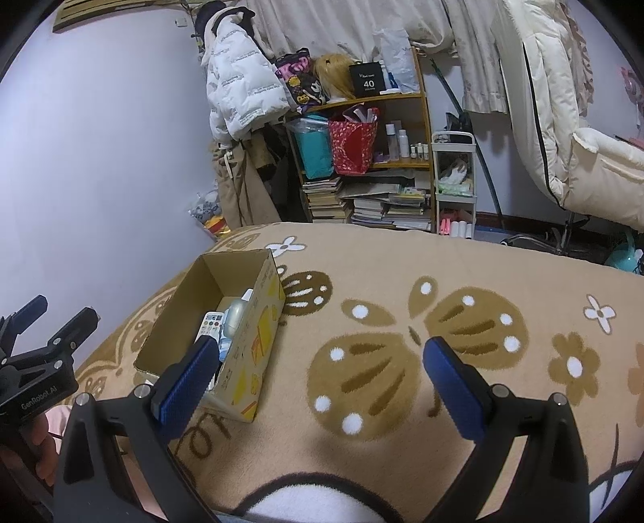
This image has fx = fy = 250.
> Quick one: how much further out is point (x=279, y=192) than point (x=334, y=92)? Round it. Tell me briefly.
My estimate is 41 cm.
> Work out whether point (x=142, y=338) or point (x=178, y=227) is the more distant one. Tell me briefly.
I think point (x=178, y=227).
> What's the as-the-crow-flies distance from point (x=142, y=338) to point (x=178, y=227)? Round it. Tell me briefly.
That's roughly 101 cm.
